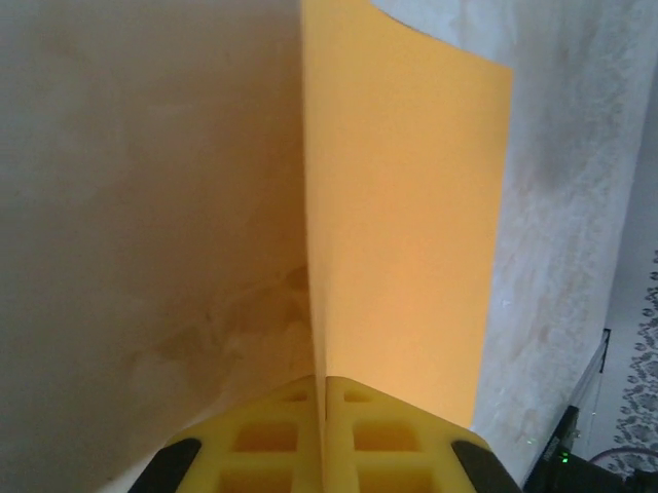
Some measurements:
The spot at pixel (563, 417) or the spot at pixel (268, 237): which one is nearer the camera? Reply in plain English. From the camera's viewpoint, the closer of the spot at pixel (563, 417) and the spot at pixel (268, 237) is the spot at pixel (268, 237).
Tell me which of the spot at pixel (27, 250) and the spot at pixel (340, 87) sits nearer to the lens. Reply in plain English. Between the spot at pixel (27, 250) and the spot at pixel (340, 87), the one more in the foreground is the spot at pixel (27, 250).
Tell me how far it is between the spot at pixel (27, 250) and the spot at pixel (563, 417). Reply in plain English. The actual distance between the spot at pixel (27, 250) and the spot at pixel (563, 417) is close to 0.563m.
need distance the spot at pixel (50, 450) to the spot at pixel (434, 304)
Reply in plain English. The spot at pixel (434, 304) lies at a distance from the spot at pixel (50, 450) of about 0.142m.
